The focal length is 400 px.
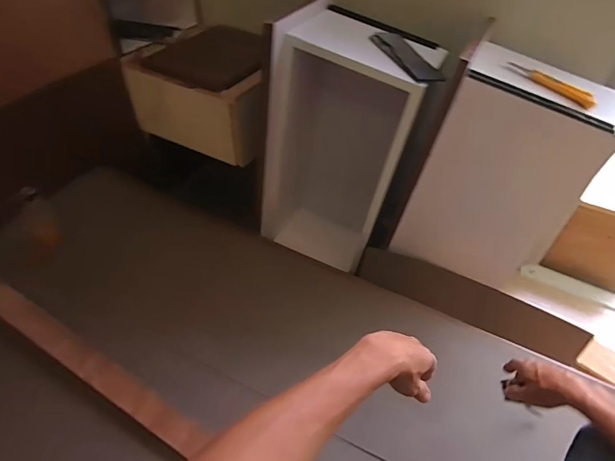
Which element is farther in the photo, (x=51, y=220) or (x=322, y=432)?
(x=51, y=220)

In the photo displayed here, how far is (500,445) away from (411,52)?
828 mm

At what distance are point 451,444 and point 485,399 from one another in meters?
0.121

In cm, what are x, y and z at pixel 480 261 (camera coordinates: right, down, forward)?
(47.2, 8.3, 104.3)

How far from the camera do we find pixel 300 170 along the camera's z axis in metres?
1.218

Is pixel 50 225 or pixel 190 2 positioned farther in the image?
pixel 190 2

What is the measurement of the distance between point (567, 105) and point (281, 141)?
66.0 centimetres

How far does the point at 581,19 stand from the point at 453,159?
20.04 inches

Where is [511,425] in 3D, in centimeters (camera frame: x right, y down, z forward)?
(39.1, 37.4, 72.9)

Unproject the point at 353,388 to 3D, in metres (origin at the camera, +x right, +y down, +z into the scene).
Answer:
(0.043, 0.146, 0.363)

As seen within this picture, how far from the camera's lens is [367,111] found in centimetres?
116.6

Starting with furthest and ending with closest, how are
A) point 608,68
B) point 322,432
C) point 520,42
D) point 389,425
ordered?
point 520,42, point 608,68, point 389,425, point 322,432

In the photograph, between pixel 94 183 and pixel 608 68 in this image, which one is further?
pixel 94 183

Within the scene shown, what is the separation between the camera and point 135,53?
1264 millimetres

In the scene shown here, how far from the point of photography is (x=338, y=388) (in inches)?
14.20

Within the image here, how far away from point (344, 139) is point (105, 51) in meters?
0.880

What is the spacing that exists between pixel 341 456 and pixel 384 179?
61.3 centimetres

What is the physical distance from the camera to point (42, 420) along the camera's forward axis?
2.547 ft

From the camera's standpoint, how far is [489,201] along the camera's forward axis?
93.2 cm

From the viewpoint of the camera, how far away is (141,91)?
4.124ft

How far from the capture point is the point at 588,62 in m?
0.922

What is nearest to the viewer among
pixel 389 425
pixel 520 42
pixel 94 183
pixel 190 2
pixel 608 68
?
pixel 389 425

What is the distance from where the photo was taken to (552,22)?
990 mm
